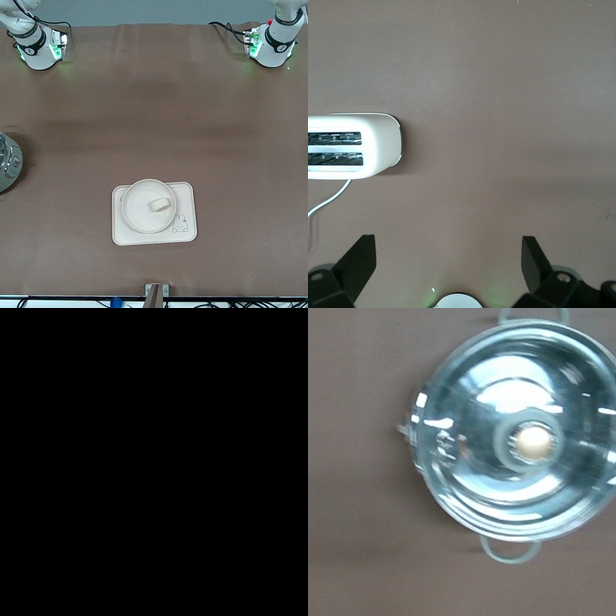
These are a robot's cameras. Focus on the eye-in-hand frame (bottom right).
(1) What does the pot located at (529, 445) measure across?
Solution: roughly 267 mm
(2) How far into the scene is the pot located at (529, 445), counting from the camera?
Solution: It's about 506 mm away.
